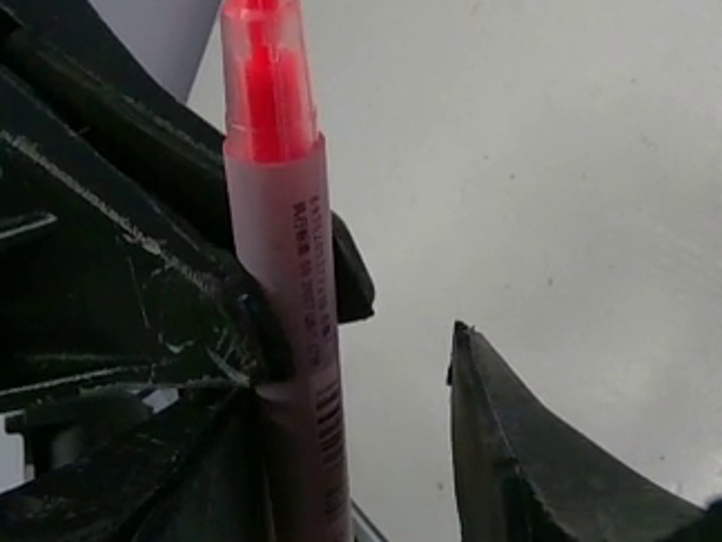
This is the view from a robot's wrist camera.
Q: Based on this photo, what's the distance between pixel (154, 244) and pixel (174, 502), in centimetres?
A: About 3.4cm.
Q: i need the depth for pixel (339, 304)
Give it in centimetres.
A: About 10.8cm.
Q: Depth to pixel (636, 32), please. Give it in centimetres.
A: About 38.7cm.
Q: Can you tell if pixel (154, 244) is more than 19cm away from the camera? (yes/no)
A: No.
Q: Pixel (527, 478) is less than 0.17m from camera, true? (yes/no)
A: Yes.
